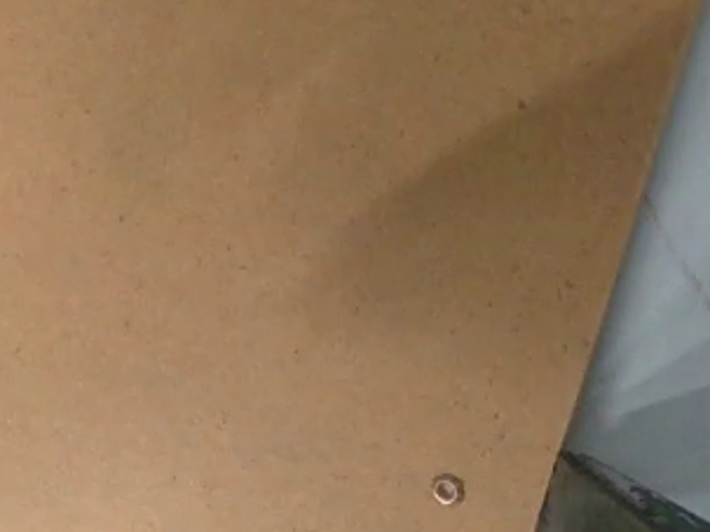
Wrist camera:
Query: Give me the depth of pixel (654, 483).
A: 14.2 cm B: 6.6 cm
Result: A
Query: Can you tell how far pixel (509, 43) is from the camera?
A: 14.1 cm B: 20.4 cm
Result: A
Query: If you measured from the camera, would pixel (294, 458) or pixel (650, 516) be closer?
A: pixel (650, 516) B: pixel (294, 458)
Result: A
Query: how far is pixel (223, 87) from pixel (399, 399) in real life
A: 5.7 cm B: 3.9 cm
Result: A
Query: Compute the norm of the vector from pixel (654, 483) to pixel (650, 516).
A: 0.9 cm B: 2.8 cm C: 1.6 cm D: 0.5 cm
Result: B
